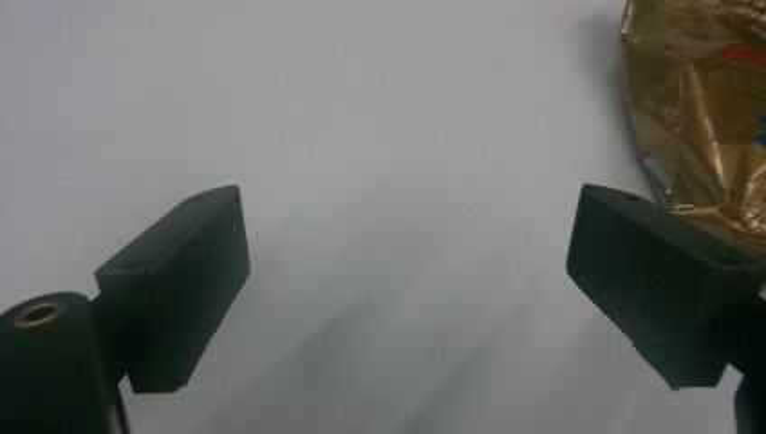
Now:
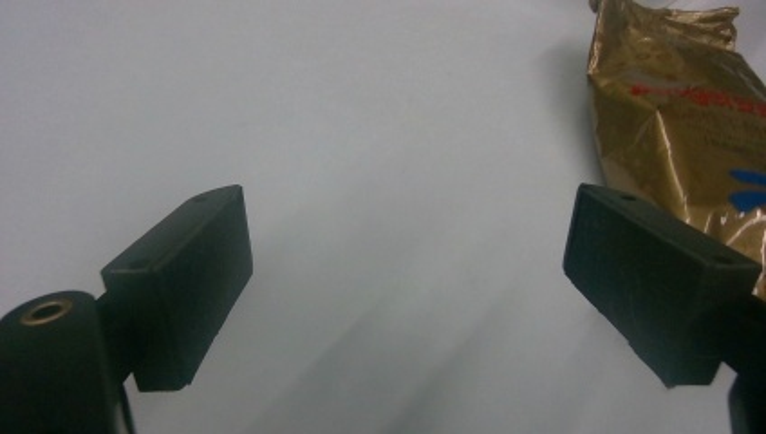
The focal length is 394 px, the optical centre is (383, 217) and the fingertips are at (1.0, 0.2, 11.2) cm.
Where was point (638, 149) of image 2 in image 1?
[668, 96]
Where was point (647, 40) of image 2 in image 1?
[682, 5]
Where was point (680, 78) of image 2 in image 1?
[713, 37]
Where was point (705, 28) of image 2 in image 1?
[741, 0]
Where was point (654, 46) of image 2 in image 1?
[689, 10]
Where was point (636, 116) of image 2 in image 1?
[668, 67]
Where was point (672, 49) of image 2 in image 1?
[707, 13]
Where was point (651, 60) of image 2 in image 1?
[685, 23]
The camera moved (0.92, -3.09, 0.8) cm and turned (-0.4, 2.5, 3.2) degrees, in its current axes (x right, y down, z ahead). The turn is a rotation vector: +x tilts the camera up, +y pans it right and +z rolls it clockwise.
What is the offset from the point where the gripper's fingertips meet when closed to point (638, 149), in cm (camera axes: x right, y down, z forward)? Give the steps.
In image 1: (668, 96)
Lens distortion: small
With the camera's turn undone = (668, 96) rotated by (0.4, -2.5, -3.2) degrees = (636, 82)
Shift in y = 82 - 149 = -67 px
Pixels from centre = 82 - 217 = -135 px
Depth = (focal length * move down - pixels from centre * move ahead) / shift = (394 * (-3.09) - (-135) * 0.8) / (-67) = (-1217.46 - (-108)) / (-67) = -1109.46 / (-67) = 16.6 cm
Right of the camera ~ 10.9 cm
Down from the camera ~ -2.9 cm
Offset = (right, down, depth) - fingertips = (10.9, -2.9, 16.6) - (1.0, 0.2, 11.2) = (9.9, -3.1, 5.4) cm
Between the fingers? no
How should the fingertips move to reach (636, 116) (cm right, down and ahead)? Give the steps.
In image 1: (668, 67)
Lens distortion: small
With the camera's turn undone = (668, 67) rotated by (0.4, -2.5, -3.2) degrees = (635, 53)
Shift in y = 53 - 116 = -63 px
Pixels from centre = 53 - 217 = -164 px
Depth = (focal length * move down - pixels from centre * move ahead) / shift = (394 * (-3.09) - (-164) * 0.8) / (-63) = (-1217.46 - (-131.2)) / (-63) = -1086.26 / (-63) = 17.2 cm
Right of the camera ~ 11.2 cm
Down from the camera ~ -4.5 cm
Offset = (right, down, depth) - fingertips = (11.2, -4.5, 17.2) - (1.0, 0.2, 11.2) = (10.2, -4.7, 6.0) cm
Between the fingers? no
